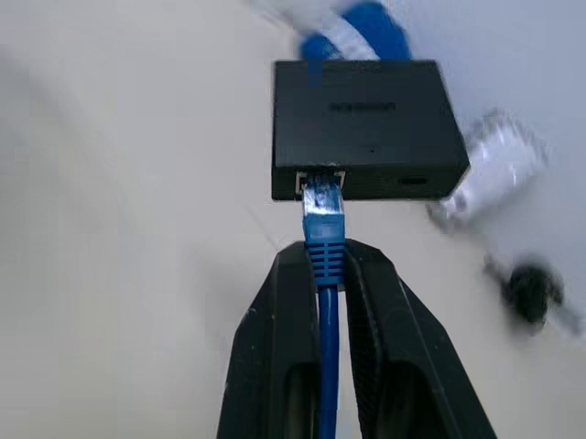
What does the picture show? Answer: A dark gripper holds a blue network cable with its plug at the port of a black box.
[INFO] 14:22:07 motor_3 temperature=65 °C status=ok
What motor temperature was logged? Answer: The logged motor temperature was 65 °C.
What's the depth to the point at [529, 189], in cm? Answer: 50.7
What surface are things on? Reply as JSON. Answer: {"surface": "plain, pale off-white surface"}
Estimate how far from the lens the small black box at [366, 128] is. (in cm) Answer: 10.2
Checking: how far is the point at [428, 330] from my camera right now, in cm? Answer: 6.5
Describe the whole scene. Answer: A dark gripper holds a blue network cable whose plug is at the port of a black box. Behind it is a pale surface with a few blurry objects, including a blue and white one, a whitish shiny one and a small dark one.
